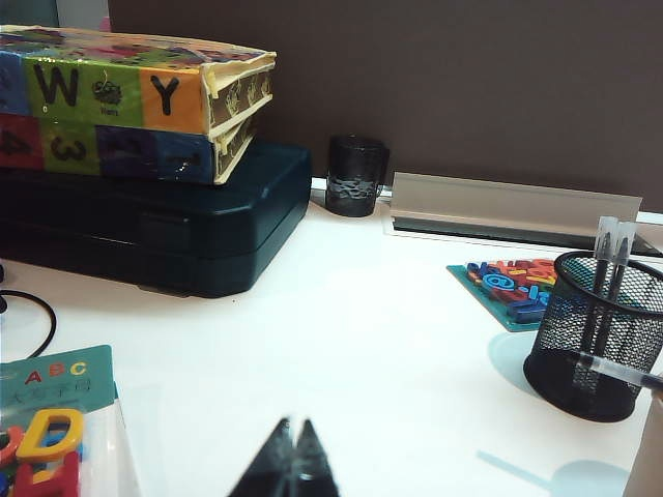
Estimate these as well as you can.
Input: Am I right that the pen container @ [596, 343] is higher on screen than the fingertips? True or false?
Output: True.
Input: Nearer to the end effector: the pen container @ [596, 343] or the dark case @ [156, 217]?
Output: The pen container.
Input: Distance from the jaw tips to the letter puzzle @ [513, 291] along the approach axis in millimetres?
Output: About 342 mm.
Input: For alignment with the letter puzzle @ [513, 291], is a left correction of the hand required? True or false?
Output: False.
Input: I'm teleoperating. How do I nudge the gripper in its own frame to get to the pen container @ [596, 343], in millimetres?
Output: 184 mm to the right / 136 mm down / 192 mm forward.
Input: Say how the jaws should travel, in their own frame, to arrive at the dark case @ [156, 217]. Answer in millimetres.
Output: 152 mm to the left / 94 mm down / 304 mm forward.
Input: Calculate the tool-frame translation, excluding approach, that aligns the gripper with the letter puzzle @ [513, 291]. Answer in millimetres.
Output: 184 mm to the right / 194 mm down.
